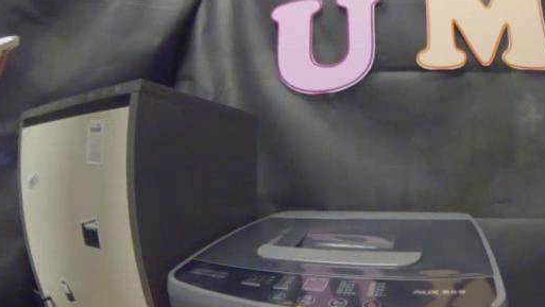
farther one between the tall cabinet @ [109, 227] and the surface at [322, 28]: The surface at [322, 28]
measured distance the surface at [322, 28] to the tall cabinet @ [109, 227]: 68.2 centimetres
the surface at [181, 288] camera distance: 36.6 centimetres
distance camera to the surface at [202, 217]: 50.4 centimetres
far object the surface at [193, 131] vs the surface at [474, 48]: The surface at [474, 48]
